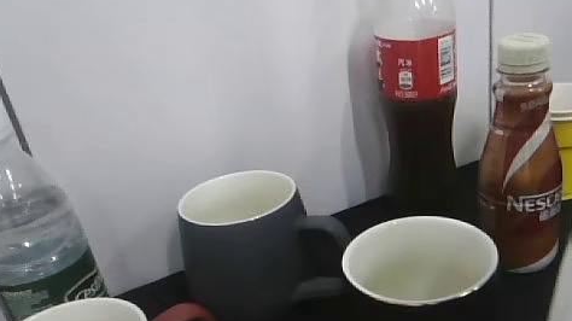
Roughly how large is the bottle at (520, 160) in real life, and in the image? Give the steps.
Real span ~ 15.6 cm
Edges: (520, 34), (520, 272)
Span in pixels = 272 - 34 = 238 px
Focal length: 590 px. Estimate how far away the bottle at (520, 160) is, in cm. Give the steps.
Depth = focal length * real span / span in pixels = 590 * 15.6 / 238 = 38.7 cm
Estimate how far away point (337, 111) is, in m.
0.470
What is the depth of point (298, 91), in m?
0.446
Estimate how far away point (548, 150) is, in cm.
38.6
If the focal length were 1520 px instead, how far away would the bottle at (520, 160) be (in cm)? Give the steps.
Depth = focal length * real span / span in pixels = 1520 * 15.6 / 238 = 99.6 cm
